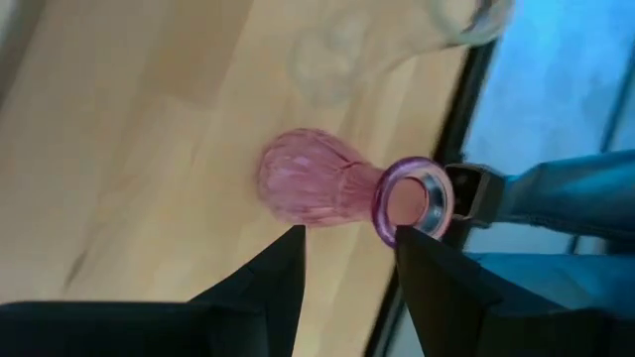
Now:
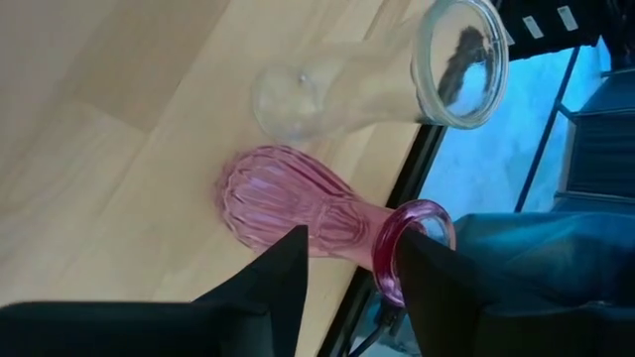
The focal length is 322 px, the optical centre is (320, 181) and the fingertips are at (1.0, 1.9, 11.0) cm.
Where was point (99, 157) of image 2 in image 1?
[171, 143]
